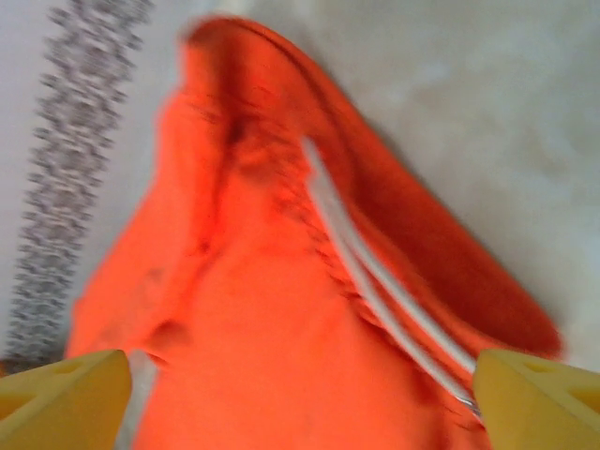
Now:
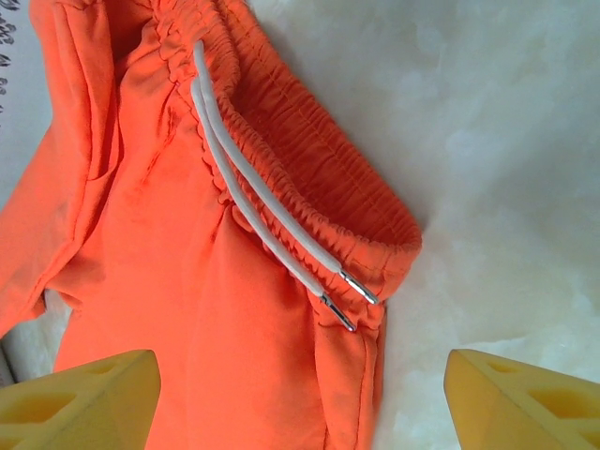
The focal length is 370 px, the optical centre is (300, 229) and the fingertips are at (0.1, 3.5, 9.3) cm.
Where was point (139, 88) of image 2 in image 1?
[248, 178]
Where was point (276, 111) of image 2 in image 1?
[392, 207]
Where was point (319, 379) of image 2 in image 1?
out of view
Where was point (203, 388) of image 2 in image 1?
out of view
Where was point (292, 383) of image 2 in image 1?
out of view
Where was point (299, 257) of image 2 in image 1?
[438, 358]
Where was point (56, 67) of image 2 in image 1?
[174, 163]
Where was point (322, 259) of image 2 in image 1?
[466, 363]
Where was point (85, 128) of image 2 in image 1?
[194, 211]
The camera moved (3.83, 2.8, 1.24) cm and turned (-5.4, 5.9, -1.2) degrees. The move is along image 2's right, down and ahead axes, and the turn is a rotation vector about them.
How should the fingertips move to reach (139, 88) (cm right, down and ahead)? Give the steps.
Match in image 1: (248, 178)
Lens distortion: small
Without the rotation = (248, 178) rotated by (5.4, -5.9, 1.2) degrees = (209, 139)
Shift in x = 209 − 139 = 70 px
Pixels from centre = 209 − 300 = -91 px
Depth = (focal length × move right − pixels from centre × move ahead) / shift = (370 × 3.83 − (-91) × 1.24) / 70 = (1417.1 − (-112.84)) / 70 = 1529.94 / 70 = 21.9 cm
Right of the camera = (x − centre x) × depth / focal length = (139 − 300) × 21.9 / 370 = -9.5 cm
Down from the camera = (y − centre y) × depth / focal length = (88 − 229) × 21.9 / 370 = -8.3 cm
Offset = (right, down, depth) − fingertips = (-9.5, -8.3, 21.9) − (0.1, 3.5, 9.3) = (-9.6, -11.8, 12.6) cm
Would the fingertips close on that exact spot? no
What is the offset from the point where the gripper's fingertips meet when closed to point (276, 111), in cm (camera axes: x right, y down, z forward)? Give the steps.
Match in image 1: (392, 207)
Lens distortion: small
Without the rotation = (392, 207) rotated by (5.4, -5.9, 1.2) degrees = (354, 174)
Shift in x = 354 − 276 = 78 px
Pixels from centre = 354 − 300 = 54 px
Depth = (focal length × move right − pixels from centre × move ahead) / shift = (370 × 3.83 − 54 × 1.24) / 78 = (1417.1 − 66.96) / 78 = 1350.14 / 78 = 17.3 cm
Right of the camera = (x − centre x) × depth / focal length = (276 − 300) × 17.3 / 370 = -1.1 cm
Down from the camera = (y − centre y) × depth / focal length = (111 − 229) × 17.3 / 370 = -5.5 cm
Offset = (right, down, depth) − fingertips = (-1.1, -5.5, 17.3) − (0.1, 3.5, 9.3) = (-1.2, -9.0, 8.0) cm
Would the fingertips close on that exact spot? no
